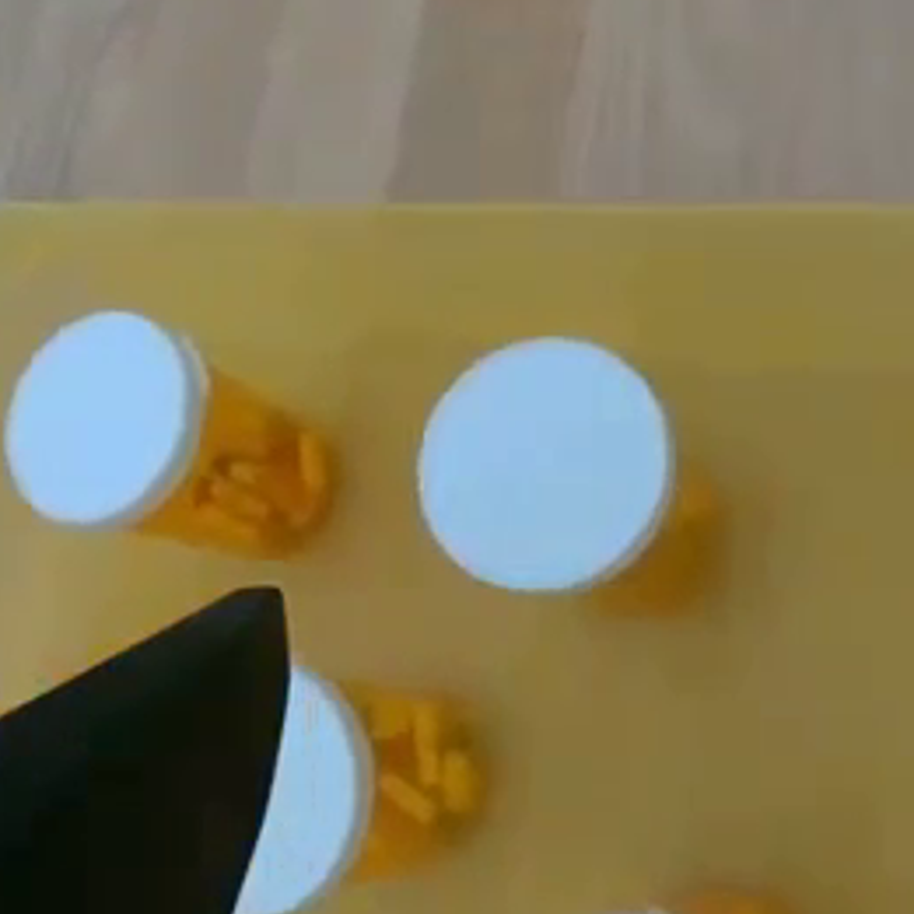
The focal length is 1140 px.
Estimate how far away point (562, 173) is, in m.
0.283
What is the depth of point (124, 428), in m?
0.223
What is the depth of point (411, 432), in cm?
27.8
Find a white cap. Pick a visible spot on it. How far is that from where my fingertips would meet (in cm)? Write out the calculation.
Where the fingertips would meet: at (651, 643), depth ≈ 11.0 cm
White cap: at (548, 453), depth ≈ 19.2 cm
Ahead = object depth − fingertip depth = 19.2 − 11.0 = 8.2 cm
Right of the fingertips ≈ -1.0 cm
Down from the fingertips ≈ -1.8 cm
Distance = √(ahead² + right² + down²) = √(8.2² + (-1.0)² + (-1.8)²) = 8.5 cm
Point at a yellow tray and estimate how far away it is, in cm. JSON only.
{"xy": [912, 362], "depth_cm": 24.3}
